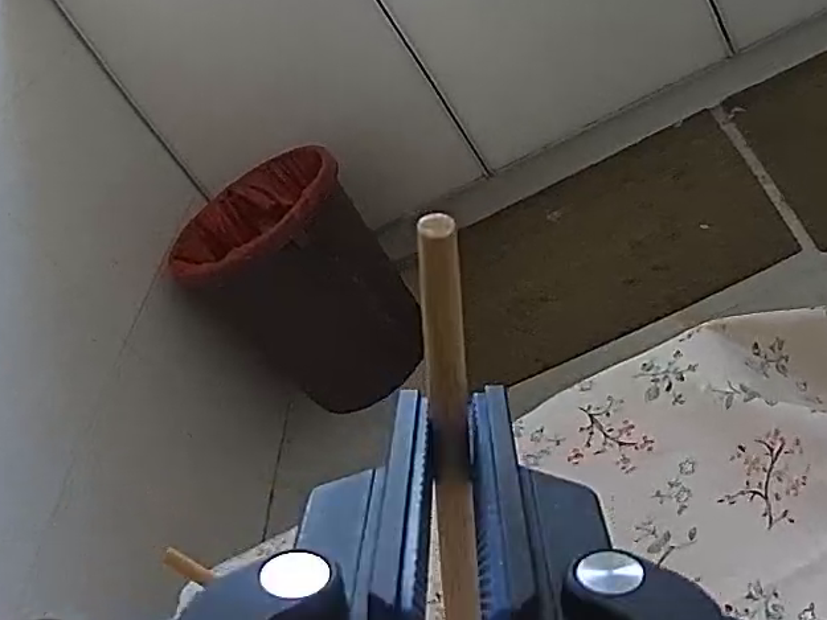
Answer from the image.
Would swinging the camera right bring the dark red-rimmed bin at (279, 253) closer to the middle of the image?
=> no
A person stands in front of the camera, facing it. Which of their hands, right or left, is farther from the cloth at (742, 455)?
=> right
